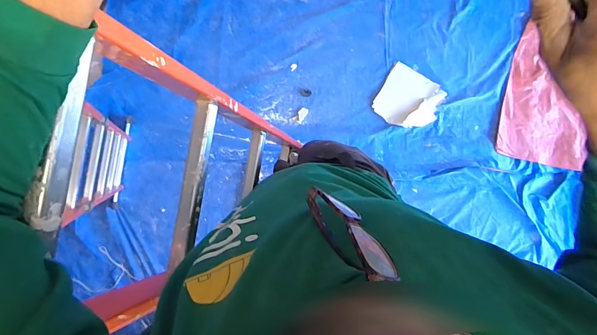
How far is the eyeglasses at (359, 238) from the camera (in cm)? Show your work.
Endpoints: (312, 187), (383, 281)
Real span ≈ 9.8 cm
Span in the image = √((383 - 312)² + (281 - 187)²) = 118 px
Focal length ≈ 360 px
Distance = focal length × real span / span in the image = 360 × 9.8 / 118 = 29.9 cm
